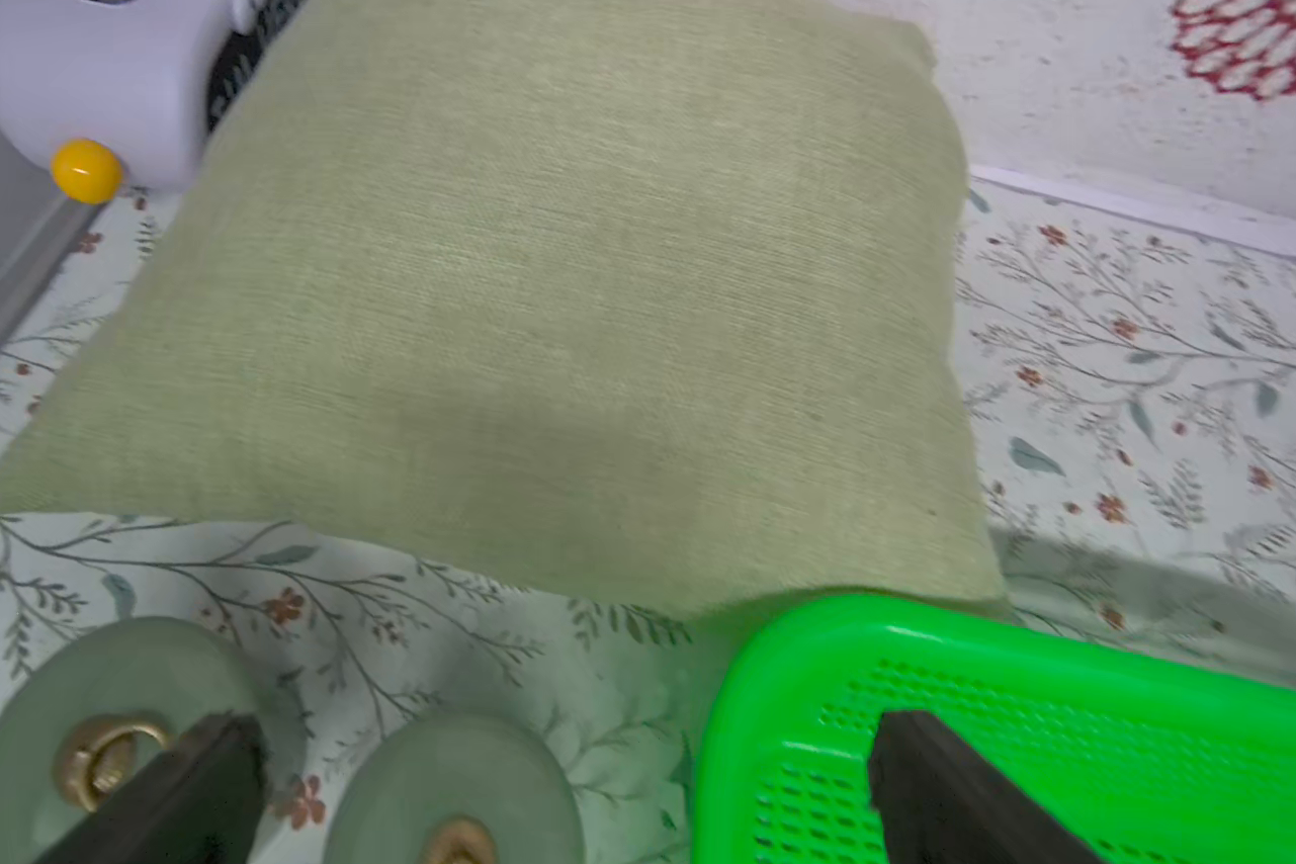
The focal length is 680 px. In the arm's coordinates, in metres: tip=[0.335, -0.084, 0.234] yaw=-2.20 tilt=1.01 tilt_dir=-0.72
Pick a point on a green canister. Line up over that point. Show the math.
Green canister: pixel (451, 843)
Where the gripper would land: (531, 772)
Gap right in the image: about -0.023 m
Gap up in the image: about -0.017 m
Image right, in the arm's axes = (cos(yaw), sin(yaw)) = (cos(-2.20), sin(-2.20)) = (-0.589, -0.808)
Image up, in the arm's axes = (-sin(yaw), cos(yaw)) = (0.808, -0.589)
Move = gap right * image right + gap up * image up = -0.023 * (-0.589, -0.808) + (-0.017) * (0.808, -0.589) = (0.000, 0.029) m
Target = tip + move = (0.335, -0.084) + (0.000, 0.029) = (0.335, -0.055) m
Distance to move = sqrt(0.000^2 + 0.029^2) = 0.029 m
Lined up before moving (within 0.02 m)? 0.029 >= 0.02, so no
